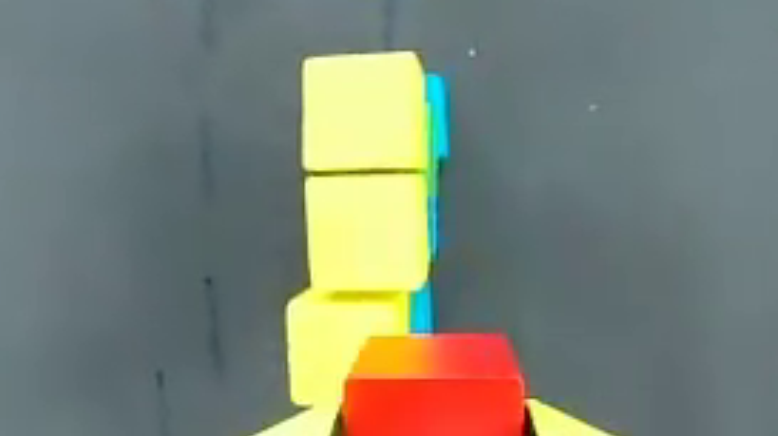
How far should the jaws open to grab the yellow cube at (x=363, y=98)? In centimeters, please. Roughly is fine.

3 centimeters

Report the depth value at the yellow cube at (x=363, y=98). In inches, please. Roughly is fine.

6 inches

